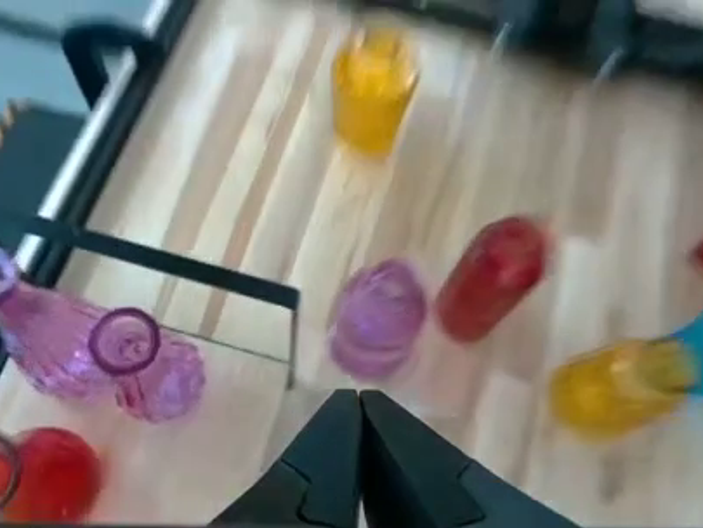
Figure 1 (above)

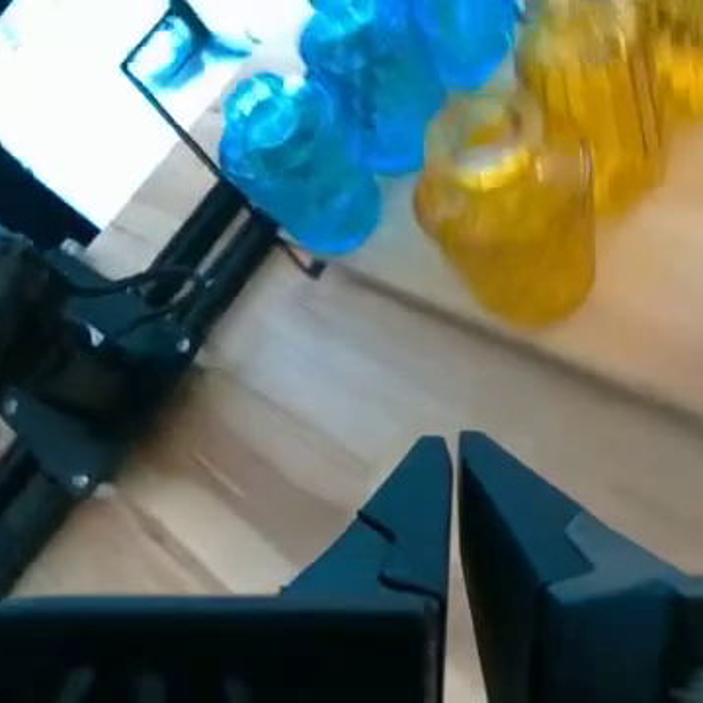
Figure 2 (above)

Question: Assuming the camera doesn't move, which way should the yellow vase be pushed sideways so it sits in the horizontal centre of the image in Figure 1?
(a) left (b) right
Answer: a

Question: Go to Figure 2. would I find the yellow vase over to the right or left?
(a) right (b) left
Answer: a

